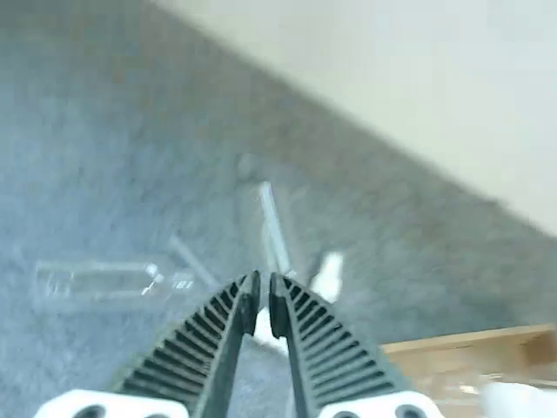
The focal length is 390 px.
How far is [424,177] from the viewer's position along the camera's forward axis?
411mm

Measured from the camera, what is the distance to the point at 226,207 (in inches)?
14.43

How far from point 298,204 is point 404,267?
0.376ft

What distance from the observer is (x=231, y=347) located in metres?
0.10

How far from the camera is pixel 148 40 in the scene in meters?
0.44

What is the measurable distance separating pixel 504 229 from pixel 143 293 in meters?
0.35

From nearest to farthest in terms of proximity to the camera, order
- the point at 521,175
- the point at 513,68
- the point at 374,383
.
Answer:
the point at 374,383 < the point at 513,68 < the point at 521,175

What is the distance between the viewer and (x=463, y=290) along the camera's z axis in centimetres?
36.0

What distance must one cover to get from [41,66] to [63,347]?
11.49 inches

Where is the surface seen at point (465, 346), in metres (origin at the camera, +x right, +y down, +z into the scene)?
(0.144, 0.112, 0.323)

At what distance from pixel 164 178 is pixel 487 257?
319 mm

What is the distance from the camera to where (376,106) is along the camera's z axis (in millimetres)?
405

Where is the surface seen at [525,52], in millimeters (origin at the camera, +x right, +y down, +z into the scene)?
(173, -115, 288)

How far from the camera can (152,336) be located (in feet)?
1.01

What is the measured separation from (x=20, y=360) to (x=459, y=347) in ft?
1.13

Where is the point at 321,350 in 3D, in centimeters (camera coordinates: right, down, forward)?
(0.8, 3.3, 9.1)

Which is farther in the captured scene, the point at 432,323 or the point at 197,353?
the point at 432,323

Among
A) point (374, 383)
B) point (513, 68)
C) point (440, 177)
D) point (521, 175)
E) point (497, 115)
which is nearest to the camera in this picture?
point (374, 383)

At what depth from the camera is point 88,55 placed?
0.42m

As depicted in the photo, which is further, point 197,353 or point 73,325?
point 73,325

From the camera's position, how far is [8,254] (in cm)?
32.2

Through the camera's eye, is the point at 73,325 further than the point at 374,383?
Yes
